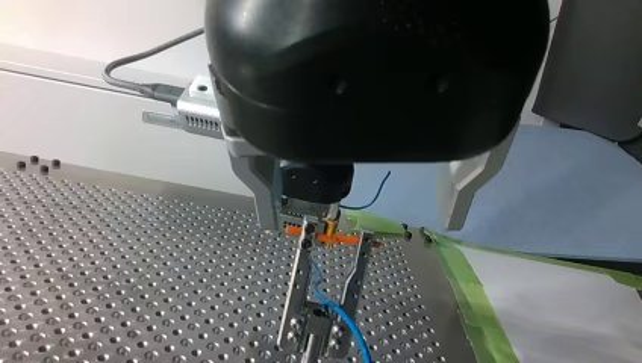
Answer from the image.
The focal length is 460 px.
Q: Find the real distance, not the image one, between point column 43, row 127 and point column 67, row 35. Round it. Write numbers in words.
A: twenty-two centimetres
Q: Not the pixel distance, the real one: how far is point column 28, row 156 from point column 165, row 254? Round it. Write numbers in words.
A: thirty-three centimetres
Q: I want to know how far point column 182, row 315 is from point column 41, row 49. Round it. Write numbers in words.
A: one hundred centimetres
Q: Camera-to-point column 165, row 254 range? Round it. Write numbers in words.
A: forty-seven centimetres
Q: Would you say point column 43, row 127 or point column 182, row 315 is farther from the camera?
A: point column 43, row 127
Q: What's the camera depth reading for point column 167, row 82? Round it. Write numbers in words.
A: one hundred ten centimetres
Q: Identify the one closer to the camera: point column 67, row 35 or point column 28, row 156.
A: point column 28, row 156
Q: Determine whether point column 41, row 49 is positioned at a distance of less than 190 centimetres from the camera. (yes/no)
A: yes
